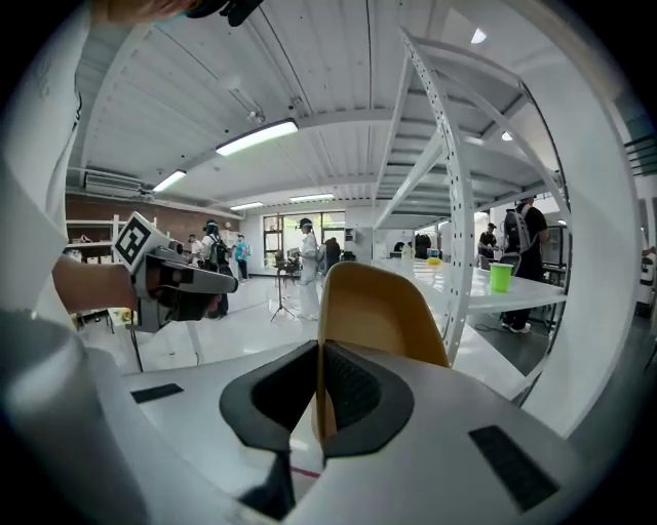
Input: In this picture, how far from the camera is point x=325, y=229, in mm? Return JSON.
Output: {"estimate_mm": 4571}
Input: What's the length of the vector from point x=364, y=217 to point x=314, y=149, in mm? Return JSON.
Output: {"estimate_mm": 2595}
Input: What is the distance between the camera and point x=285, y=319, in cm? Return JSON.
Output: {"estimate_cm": 234.3}
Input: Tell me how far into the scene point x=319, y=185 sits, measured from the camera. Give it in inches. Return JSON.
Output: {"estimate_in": 133.3}
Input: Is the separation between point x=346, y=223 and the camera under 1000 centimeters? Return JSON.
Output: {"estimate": true}
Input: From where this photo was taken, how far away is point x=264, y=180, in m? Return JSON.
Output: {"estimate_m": 3.346}
